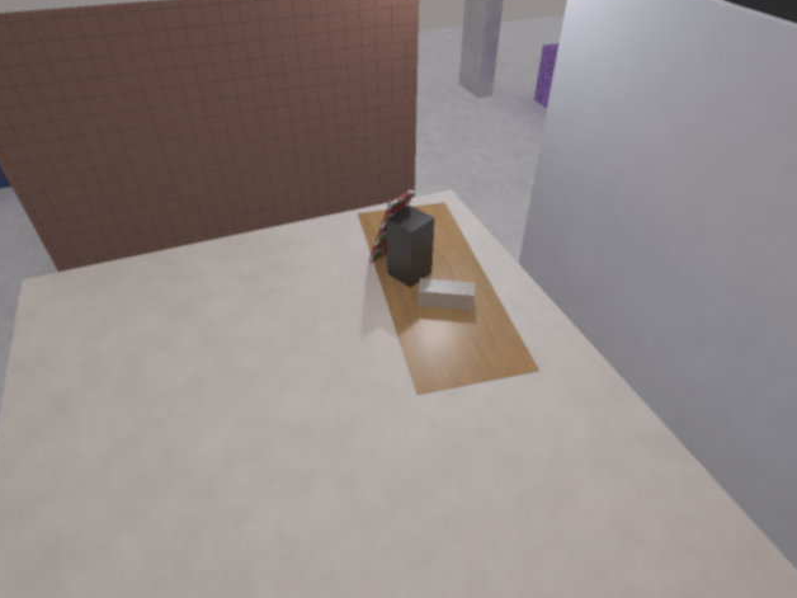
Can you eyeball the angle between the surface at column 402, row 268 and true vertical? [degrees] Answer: 0
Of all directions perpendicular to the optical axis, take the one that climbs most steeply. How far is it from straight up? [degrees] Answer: 42
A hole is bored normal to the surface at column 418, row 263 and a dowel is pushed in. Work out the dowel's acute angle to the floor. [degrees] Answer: 0
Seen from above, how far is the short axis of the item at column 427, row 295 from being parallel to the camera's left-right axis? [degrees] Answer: 83
